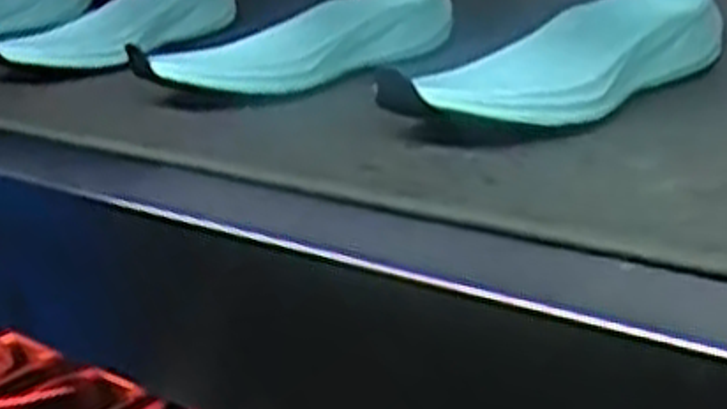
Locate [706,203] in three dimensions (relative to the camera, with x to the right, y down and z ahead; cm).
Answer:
(12.3, 0.0, 44.3)

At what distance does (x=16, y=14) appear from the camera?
0.966 metres

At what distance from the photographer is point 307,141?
24.72 inches

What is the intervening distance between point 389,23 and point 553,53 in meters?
0.145

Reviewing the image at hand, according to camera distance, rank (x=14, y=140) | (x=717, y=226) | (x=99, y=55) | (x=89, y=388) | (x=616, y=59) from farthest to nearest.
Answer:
1. (x=89, y=388)
2. (x=99, y=55)
3. (x=14, y=140)
4. (x=616, y=59)
5. (x=717, y=226)

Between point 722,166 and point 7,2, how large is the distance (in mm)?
658

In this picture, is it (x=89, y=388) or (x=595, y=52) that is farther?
(x=89, y=388)

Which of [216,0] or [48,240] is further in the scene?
[216,0]

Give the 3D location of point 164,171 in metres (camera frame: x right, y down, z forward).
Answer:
(-0.097, -0.016, 0.599)

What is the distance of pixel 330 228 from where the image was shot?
1.517 feet

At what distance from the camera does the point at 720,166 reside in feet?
1.576

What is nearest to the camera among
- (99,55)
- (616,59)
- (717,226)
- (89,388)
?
(717,226)

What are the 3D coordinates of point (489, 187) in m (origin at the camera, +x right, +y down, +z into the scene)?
(0.048, -0.006, 0.473)

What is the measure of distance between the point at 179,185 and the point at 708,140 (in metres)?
0.240

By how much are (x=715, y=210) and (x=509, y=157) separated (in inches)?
4.10

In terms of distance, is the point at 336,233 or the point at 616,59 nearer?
the point at 336,233

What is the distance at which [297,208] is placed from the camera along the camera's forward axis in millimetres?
484

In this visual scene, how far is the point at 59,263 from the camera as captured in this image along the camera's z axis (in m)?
0.774

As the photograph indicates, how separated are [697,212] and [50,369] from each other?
1.161 metres

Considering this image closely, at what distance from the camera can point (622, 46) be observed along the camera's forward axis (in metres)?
0.563

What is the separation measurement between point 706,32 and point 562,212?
0.643ft

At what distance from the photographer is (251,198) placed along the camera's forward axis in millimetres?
505

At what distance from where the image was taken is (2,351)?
5.091ft
